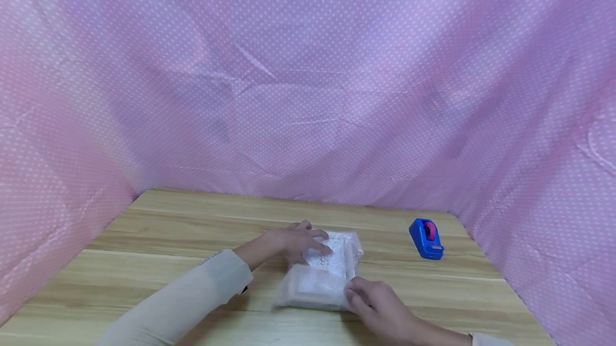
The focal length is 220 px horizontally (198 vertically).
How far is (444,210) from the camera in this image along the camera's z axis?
0.747 meters

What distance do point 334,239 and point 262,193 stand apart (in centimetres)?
27.8

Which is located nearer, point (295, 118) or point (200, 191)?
point (295, 118)

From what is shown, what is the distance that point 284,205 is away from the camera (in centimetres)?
69.8

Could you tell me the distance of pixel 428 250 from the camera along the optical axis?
1.902 feet

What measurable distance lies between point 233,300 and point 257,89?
50.4cm

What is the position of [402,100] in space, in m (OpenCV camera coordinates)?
(0.204, -0.182, 0.498)

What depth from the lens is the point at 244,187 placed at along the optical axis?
698 millimetres

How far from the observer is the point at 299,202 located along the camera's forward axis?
721mm

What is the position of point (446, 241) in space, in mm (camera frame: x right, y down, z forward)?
(388, 215, 638)

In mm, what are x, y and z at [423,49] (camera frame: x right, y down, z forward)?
(215, -265, 428)

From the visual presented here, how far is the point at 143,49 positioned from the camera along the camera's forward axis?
446 mm

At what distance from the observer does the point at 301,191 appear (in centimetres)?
69.4

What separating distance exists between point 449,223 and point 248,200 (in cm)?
63.2

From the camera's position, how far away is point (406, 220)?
2.336 ft

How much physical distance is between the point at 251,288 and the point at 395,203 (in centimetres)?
50.6

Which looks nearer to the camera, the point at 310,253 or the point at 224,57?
the point at 224,57

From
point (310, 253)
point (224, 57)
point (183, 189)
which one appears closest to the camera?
point (224, 57)

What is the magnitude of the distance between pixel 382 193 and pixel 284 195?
30.8 centimetres

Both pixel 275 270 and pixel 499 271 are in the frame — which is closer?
pixel 275 270

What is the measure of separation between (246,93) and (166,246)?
0.435 meters

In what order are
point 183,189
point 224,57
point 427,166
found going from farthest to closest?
point 183,189 > point 427,166 > point 224,57

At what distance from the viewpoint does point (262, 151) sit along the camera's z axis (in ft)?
2.002
